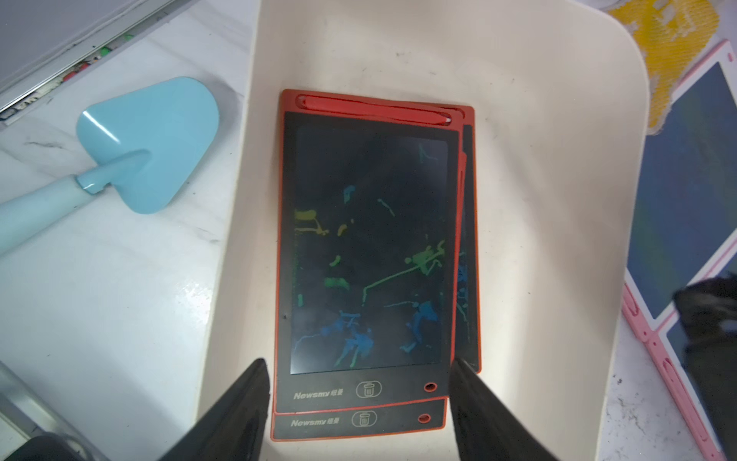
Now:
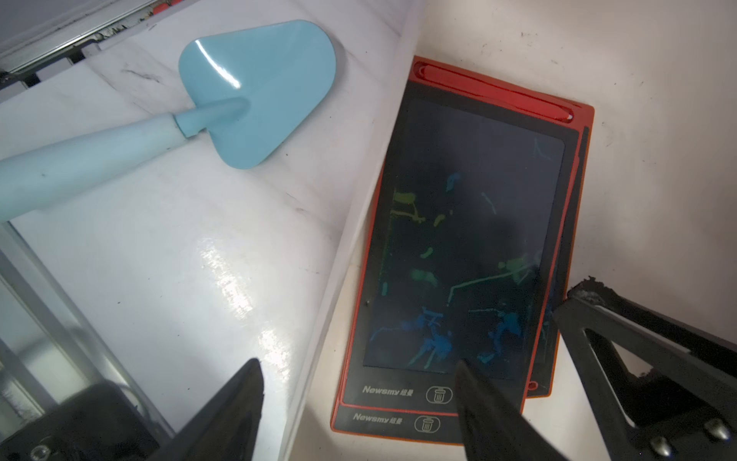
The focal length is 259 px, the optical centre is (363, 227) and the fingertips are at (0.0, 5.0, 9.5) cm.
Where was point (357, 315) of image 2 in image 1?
[278, 329]
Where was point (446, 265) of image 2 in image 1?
[356, 269]
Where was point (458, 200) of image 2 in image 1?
[357, 209]
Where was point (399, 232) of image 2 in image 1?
[306, 247]
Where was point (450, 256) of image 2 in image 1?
[358, 260]
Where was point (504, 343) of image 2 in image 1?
[423, 330]
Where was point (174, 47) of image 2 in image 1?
[72, 114]
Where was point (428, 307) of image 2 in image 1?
[344, 309]
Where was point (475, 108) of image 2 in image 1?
[358, 126]
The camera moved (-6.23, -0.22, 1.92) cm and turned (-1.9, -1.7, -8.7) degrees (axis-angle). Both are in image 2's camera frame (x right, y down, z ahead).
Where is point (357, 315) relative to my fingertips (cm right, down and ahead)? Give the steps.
Match in image 1: (278, 329)
Lens distortion: small
Corrected for the turn = (278, 329) rotated by (1.9, 1.7, 8.7) degrees = (274, 305)
Parallax in x = 274 − 357 = -83 px
Pixels from centre = 274 − 363 = -89 px
Depth = (focal length × move right − pixels from centre × move ahead) ÷ parallax = (259 × (-6.23) − (-89) × 1.92) ÷ (-83) = (-1613.57 − (-170.88)) ÷ (-83) = -1442.69 ÷ (-83) = 17.4 cm
Right of the camera ≈ -0.4 cm
Down from the camera ≈ 5.5 cm
Offset = (right, down, depth) − fingertips = (-0.4, 5.5, 17.4) − (0.0, 5.0, 9.5) = (-0.4, 0.5, 7.9) cm
Between the fingers? no
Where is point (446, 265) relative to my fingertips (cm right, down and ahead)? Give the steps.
Match in image 1: (356, 269)
Lens distortion: small
Corrected for the turn = (356, 269) rotated by (1.9, 1.7, 8.7) degrees = (358, 259)
Parallax in x = 358 − 446 = -88 px
Pixels from centre = 358 − 363 = -5 px
Depth = (focal length × move right − pixels from centre × move ahead) ÷ parallax = (259 × (-6.23) − (-5) × 1.92) ÷ (-88) = (-1613.57 − (-9.6)) ÷ (-88) = -1603.97 ÷ (-88) = 18.2 cm
Right of the camera ≈ 5.9 cm
Down from the camera ≈ 2.5 cm
Offset = (right, down, depth) − fingertips = (5.9, 2.5, 18.2) − (0.0, 5.0, 9.5) = (5.9, -2.5, 8.7) cm
Between the fingers? no
